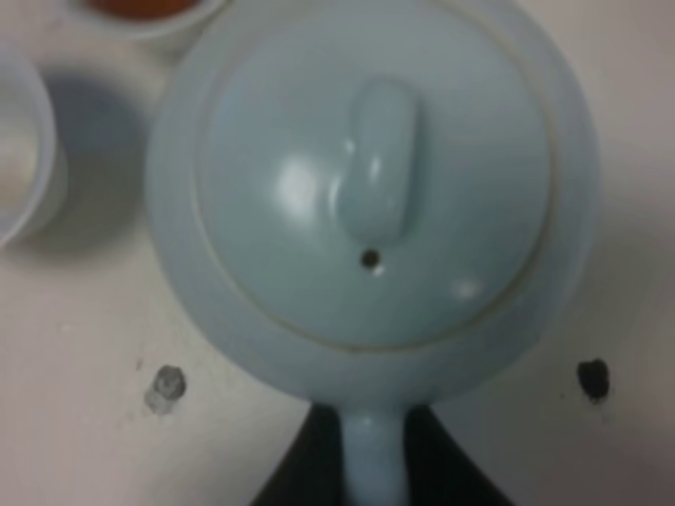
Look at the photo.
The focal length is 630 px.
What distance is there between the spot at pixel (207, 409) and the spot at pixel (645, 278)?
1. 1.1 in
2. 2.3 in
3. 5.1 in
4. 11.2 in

3. 5.1 in

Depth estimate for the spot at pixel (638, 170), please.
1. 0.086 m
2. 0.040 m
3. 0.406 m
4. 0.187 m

4. 0.187 m

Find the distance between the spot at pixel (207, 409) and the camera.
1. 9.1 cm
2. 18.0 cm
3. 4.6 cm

2. 18.0 cm

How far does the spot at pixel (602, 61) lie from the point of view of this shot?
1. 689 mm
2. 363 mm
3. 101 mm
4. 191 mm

4. 191 mm

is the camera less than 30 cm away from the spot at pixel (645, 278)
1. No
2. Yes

2. Yes

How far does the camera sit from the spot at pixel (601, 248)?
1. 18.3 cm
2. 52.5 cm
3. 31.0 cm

1. 18.3 cm

